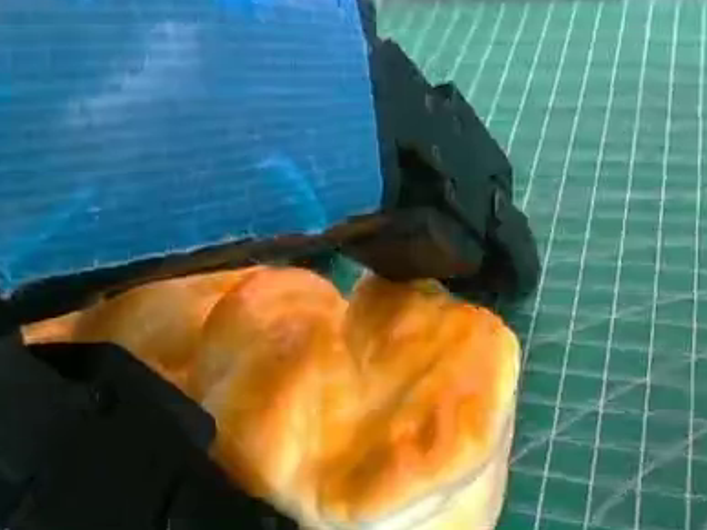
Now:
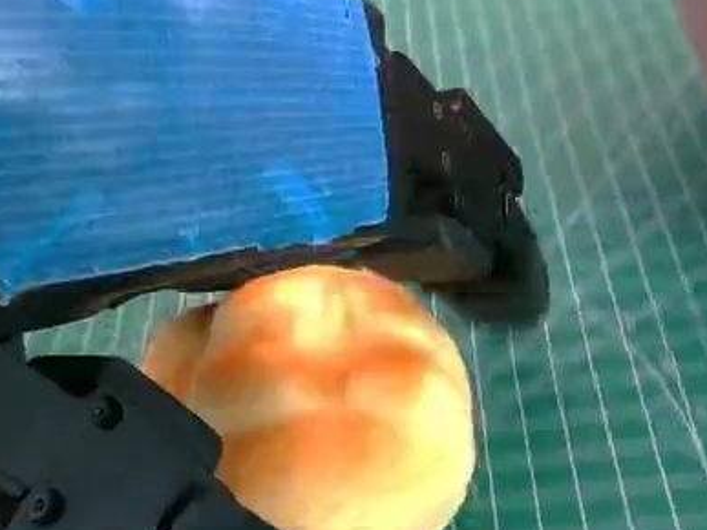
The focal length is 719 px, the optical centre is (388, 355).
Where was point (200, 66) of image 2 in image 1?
moved
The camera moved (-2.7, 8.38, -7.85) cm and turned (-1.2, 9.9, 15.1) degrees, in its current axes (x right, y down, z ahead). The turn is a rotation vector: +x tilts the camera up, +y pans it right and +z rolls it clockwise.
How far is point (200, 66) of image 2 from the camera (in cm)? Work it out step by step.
In image 1: it moved, so can't triangulate
Estimated depth ≈ 6.6 cm
